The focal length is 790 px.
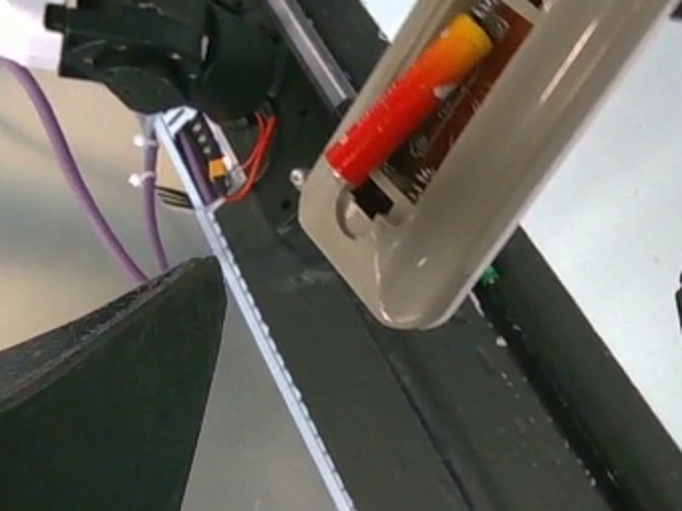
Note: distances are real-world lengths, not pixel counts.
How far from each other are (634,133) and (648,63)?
0.036m

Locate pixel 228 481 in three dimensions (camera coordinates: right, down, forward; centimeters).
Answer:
(-6.4, 13.1, 48.4)

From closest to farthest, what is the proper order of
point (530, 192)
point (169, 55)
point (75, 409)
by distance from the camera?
point (75, 409) < point (530, 192) < point (169, 55)

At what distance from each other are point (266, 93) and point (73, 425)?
1.315ft

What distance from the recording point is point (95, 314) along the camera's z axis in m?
0.121

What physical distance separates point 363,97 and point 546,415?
24.3 centimetres

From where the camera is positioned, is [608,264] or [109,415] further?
[608,264]

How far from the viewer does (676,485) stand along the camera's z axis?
34.2cm

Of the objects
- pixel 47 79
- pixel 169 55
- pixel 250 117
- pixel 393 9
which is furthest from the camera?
pixel 47 79

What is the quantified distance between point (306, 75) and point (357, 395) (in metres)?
0.193

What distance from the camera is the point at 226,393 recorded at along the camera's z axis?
0.495 meters

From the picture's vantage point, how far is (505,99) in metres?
0.152

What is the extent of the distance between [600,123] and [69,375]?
0.334 m

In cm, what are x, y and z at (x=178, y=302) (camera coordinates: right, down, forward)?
(-2.6, 0.7, 13.3)

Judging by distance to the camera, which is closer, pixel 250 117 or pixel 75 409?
pixel 75 409

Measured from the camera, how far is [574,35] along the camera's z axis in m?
0.142

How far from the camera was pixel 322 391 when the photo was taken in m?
0.453

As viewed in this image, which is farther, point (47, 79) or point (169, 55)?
point (47, 79)

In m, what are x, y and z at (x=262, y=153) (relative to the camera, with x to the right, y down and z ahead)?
(-0.047, -0.062, 0.489)

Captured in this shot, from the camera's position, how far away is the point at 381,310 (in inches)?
6.88

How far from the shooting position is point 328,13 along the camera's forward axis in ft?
1.615

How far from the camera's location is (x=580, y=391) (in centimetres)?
37.8

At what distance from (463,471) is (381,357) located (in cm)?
7.5
